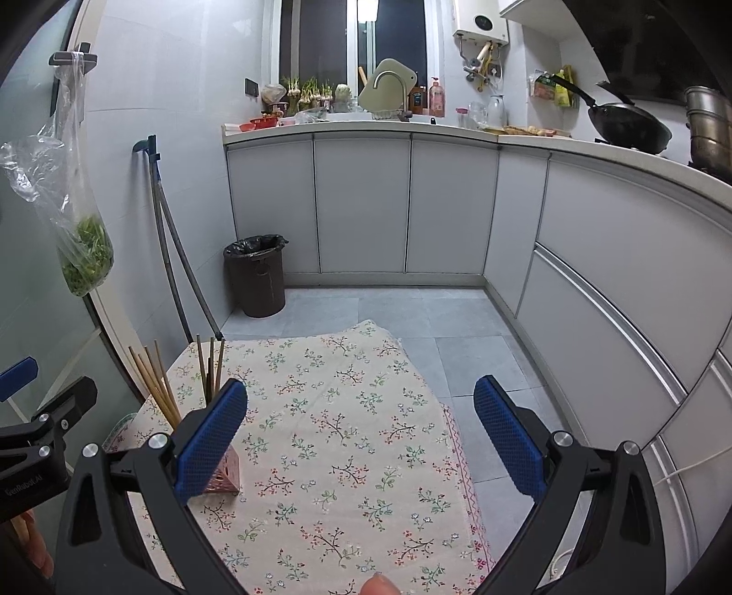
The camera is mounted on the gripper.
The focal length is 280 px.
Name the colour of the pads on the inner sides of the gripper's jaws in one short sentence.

The pads on the gripper's jaws are blue.

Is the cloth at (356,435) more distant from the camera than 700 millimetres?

no

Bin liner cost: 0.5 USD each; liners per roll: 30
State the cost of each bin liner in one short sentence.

Each bin liner costs 0.5 USD.

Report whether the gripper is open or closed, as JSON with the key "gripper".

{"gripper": "open"}

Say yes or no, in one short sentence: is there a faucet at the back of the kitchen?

Yes, there is a faucet at the back of the kitchen.

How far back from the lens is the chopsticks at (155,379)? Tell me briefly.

The camera is 309 millimetres from the chopsticks at (155,379).

